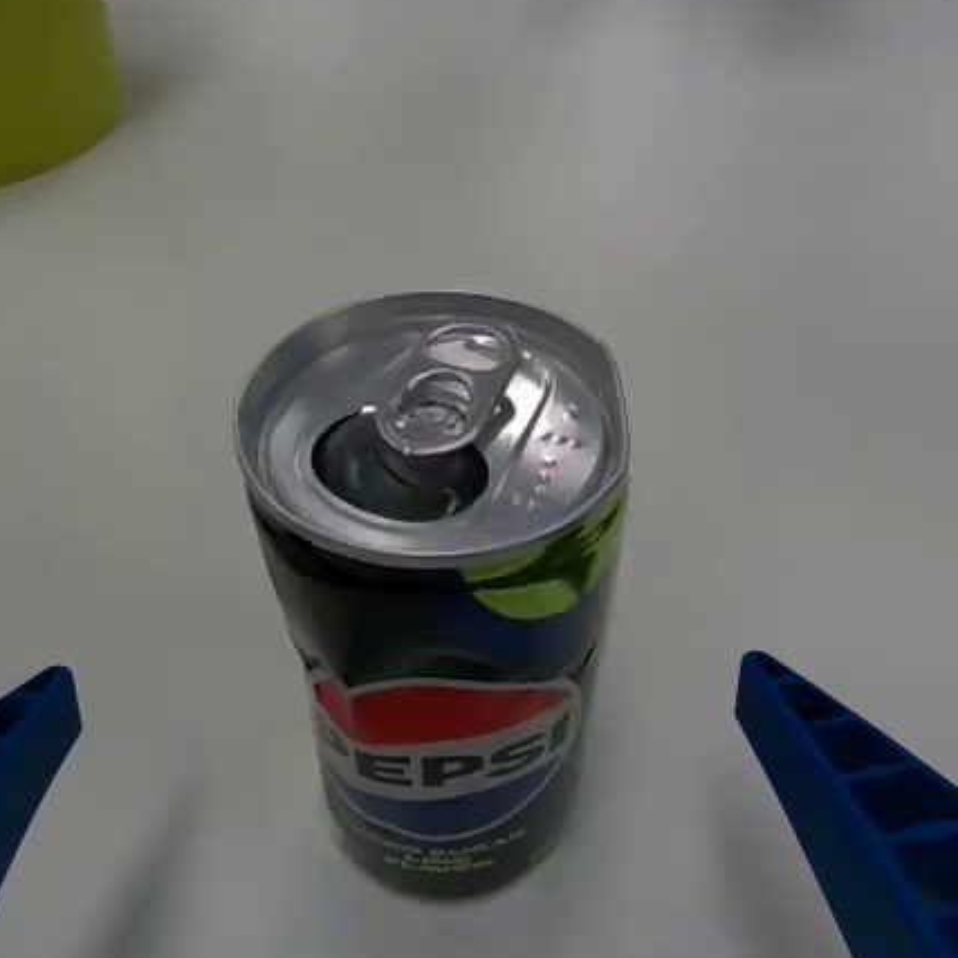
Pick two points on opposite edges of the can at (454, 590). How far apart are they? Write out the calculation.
True size: about 4.7 cm
Edge pixels: (287, 632), (618, 549)
Apparent size = sqrt((618 - 287)^2 + (632 - 549)^2) = 341 px
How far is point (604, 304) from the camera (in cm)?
30.7
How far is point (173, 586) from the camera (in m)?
0.22
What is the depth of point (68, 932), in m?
0.17
